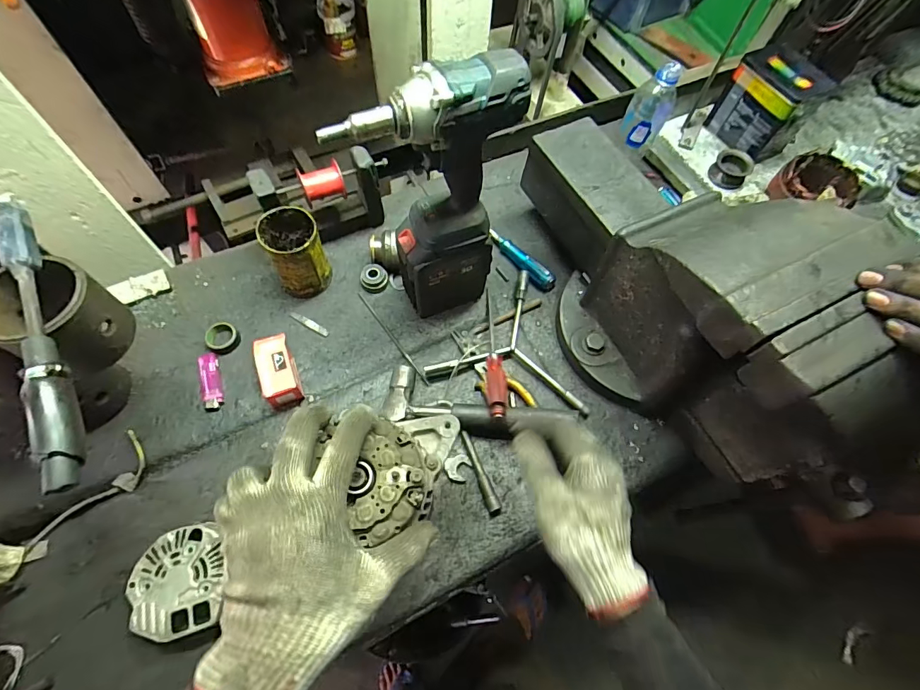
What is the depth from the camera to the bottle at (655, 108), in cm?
65.0
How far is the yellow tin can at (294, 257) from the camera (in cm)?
61.2
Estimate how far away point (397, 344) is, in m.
0.624
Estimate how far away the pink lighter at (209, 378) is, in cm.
57.9
